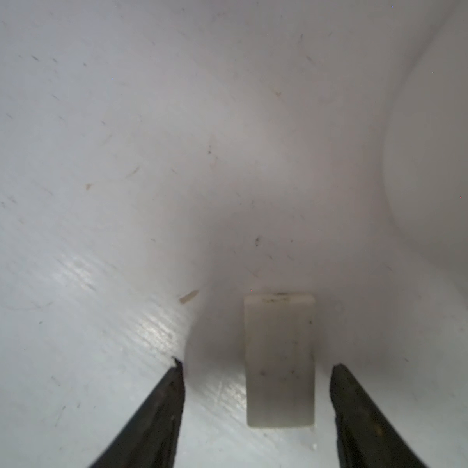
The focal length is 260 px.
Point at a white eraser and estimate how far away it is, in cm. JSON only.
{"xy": [280, 364], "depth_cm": 9.3}
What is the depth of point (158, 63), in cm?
8.7
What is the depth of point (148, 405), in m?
0.075
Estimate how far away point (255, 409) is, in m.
0.095
